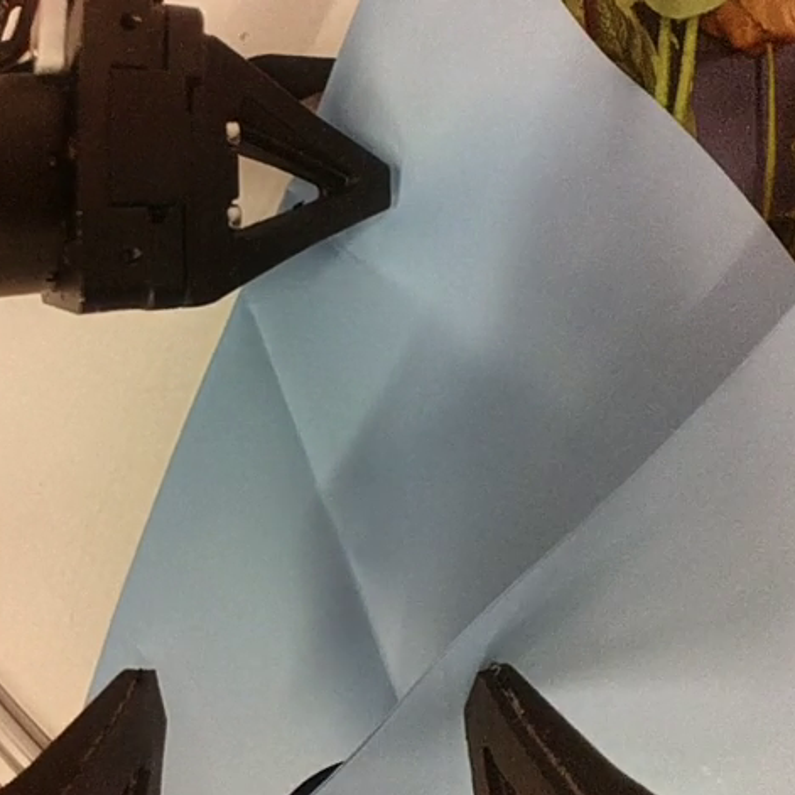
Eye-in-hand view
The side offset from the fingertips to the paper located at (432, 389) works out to 3.4cm to the right.
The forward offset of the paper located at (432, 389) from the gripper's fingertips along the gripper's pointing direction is 9.7cm.
